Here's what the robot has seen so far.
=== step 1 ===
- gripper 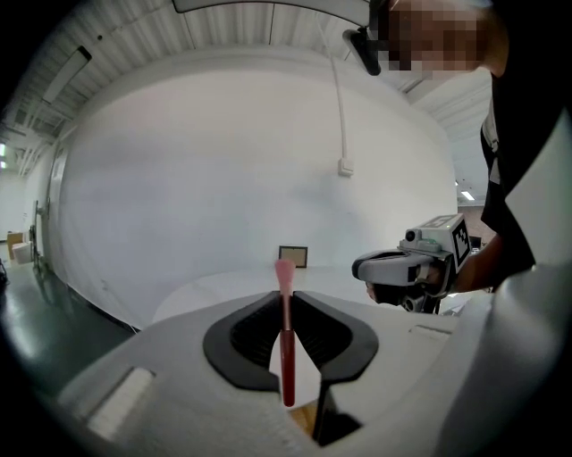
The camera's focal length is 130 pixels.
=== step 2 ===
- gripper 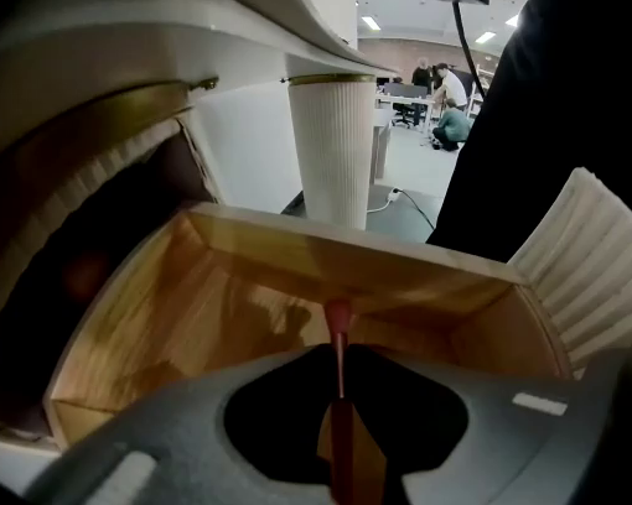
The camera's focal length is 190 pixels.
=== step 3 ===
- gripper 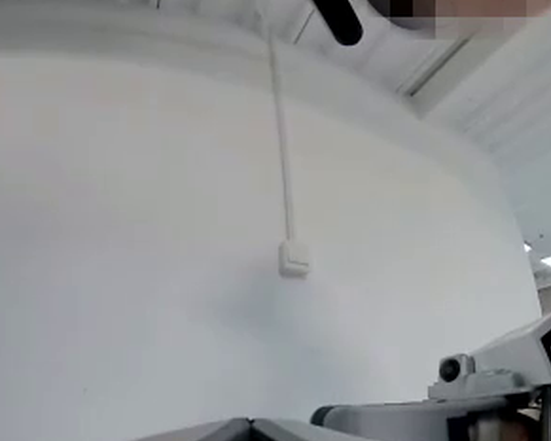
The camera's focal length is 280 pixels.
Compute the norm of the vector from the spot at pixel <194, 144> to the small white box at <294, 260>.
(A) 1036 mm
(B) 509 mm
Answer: B
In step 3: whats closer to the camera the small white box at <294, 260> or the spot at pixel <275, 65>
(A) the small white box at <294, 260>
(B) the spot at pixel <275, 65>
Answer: A
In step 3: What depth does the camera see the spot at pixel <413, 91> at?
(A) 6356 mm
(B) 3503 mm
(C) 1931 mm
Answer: C
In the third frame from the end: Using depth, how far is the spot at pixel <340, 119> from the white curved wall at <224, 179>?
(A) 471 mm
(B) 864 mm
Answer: B
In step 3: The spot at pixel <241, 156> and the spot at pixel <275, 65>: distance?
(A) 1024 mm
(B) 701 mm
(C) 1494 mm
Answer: B
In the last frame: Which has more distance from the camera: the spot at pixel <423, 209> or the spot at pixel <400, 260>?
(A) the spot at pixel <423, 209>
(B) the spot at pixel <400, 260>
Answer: A
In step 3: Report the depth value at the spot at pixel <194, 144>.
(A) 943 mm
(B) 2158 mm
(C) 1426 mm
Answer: A
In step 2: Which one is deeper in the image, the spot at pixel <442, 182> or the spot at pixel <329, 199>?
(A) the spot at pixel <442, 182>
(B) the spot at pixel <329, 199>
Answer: A
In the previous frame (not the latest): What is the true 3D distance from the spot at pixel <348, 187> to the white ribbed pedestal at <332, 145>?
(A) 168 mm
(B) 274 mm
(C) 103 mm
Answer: A
